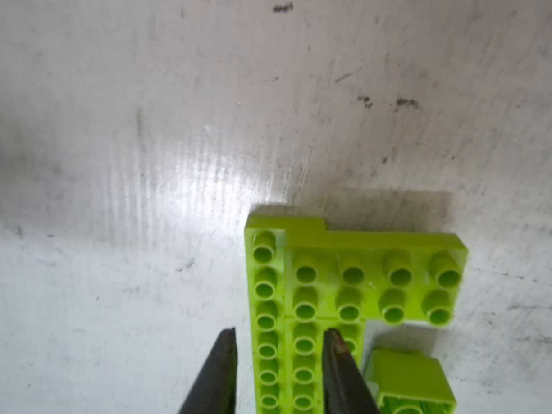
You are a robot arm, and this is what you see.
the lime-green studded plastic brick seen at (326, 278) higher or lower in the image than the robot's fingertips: higher
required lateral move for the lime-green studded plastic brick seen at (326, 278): right
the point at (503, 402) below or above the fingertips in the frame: below
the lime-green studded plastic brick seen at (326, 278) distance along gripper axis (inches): 0.8
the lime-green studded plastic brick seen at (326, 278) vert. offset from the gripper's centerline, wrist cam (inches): up: 0.3
